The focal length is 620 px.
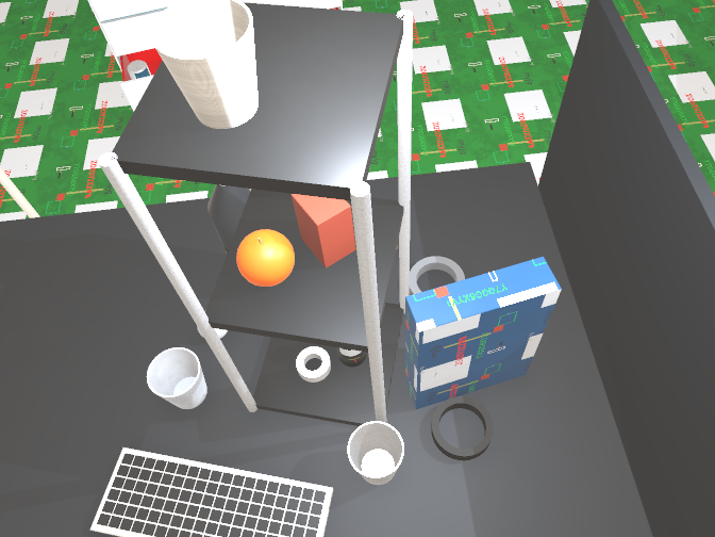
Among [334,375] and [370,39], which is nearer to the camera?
[370,39]

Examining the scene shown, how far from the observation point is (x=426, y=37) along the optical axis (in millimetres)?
2689

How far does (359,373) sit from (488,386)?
0.734ft

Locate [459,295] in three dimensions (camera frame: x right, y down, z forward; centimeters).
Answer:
(13.6, 3.6, 83.0)

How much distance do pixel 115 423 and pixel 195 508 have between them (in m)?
0.22

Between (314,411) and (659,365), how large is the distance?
0.55m

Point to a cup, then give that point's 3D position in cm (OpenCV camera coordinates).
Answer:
(178, 377), at (-31.4, 19.1, 109.4)

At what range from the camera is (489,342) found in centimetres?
90.5

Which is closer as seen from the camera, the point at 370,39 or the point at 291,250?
the point at 370,39

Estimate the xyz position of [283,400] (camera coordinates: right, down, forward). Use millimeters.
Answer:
(-125, 223, 1057)

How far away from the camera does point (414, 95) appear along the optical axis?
2501mm

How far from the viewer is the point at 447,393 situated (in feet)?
3.38

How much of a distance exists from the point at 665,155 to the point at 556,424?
1.506ft

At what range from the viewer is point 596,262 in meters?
1.12

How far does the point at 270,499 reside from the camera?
97.1 centimetres

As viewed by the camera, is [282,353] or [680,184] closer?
[680,184]

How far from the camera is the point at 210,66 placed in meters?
0.49

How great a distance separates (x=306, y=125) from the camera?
0.56 meters
